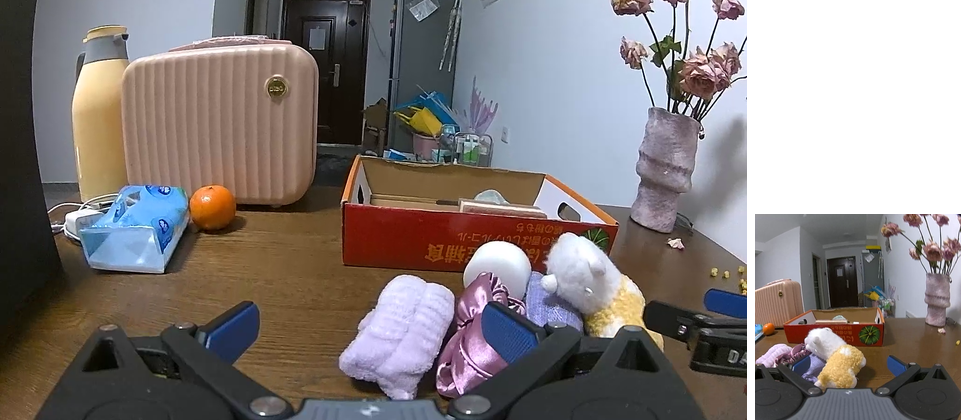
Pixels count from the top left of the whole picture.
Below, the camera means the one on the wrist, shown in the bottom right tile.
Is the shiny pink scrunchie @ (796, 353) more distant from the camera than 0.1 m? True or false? true
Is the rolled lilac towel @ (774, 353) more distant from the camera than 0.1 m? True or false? true
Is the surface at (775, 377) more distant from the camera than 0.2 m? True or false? false
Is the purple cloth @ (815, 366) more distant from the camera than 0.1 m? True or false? true
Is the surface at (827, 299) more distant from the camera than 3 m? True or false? true
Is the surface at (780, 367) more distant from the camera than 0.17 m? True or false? false
